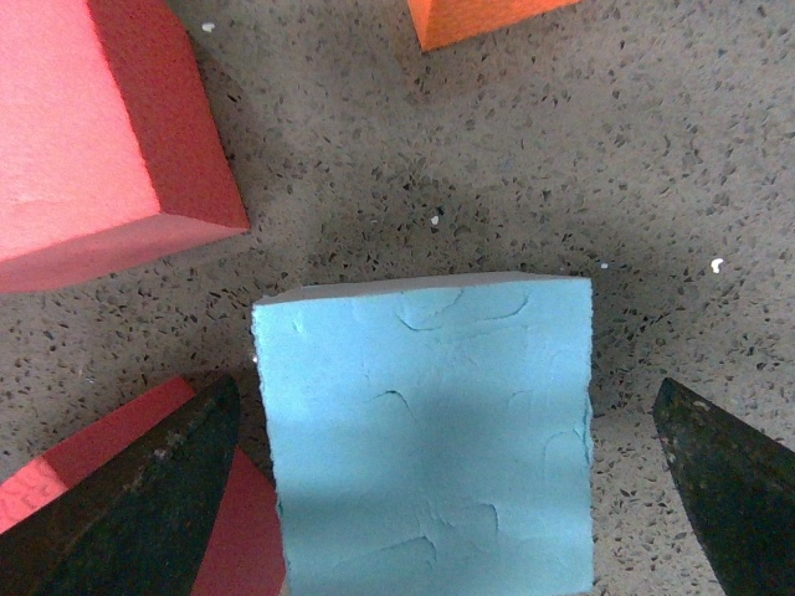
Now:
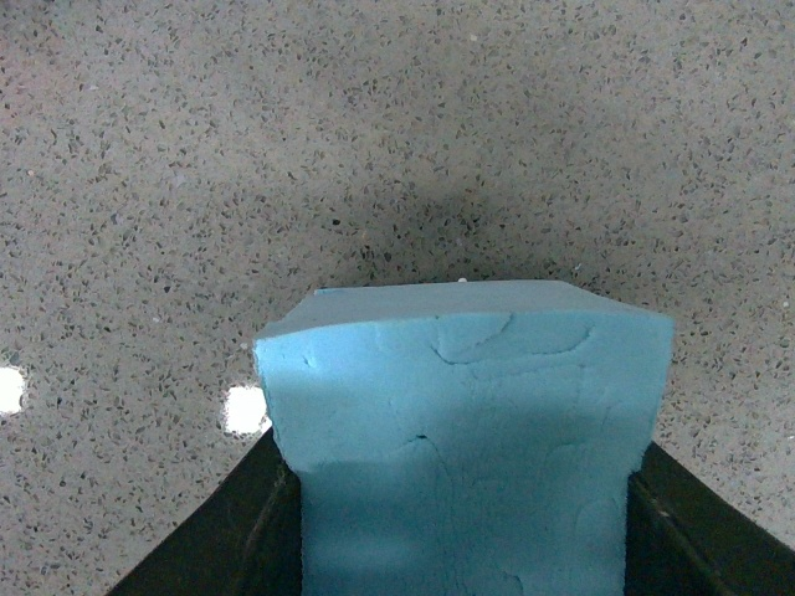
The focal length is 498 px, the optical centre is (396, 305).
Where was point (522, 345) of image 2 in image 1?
moved
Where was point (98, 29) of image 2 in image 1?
[759, 14]
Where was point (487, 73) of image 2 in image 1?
out of view
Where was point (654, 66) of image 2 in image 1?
out of view
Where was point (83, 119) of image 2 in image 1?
[715, 132]
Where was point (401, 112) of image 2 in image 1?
out of view
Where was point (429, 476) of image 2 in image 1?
moved
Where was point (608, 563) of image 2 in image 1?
on the gripper
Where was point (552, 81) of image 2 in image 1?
out of view
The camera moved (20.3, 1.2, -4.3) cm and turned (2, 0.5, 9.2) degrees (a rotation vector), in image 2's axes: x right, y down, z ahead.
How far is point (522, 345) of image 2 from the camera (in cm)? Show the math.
In image 1: it moved, so can't triangulate
Depth: about 7.1 cm
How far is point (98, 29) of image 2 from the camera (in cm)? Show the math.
In image 1: (759, 14)
Lens distortion: small
Without the rotation = (759, 14) rotated by (-2, -0.5, -9.2) degrees = (697, -14)
Parallax in x = 697 - 98 = 599 px
Pixels from centre = 697 - 396 = 301 px
Depth = (focal length * move right - pixels from centre * move ahead) / parallax = (498 * 20.3 - 301 * (-4.3)) / 599 = (10109.4 - (-1294.3)) / 599 = 11403.7 / 599 = 19.0 cm
